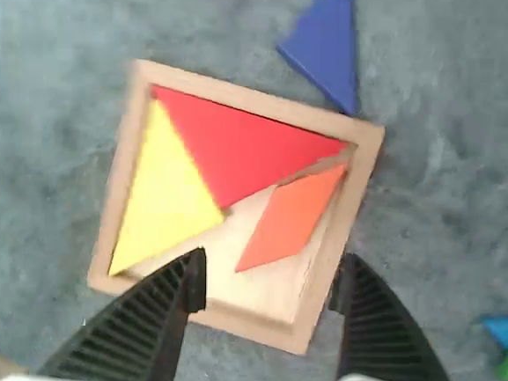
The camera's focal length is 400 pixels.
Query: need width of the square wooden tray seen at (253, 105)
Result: 12 cm
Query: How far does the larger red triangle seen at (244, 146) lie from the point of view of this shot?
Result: 19 cm
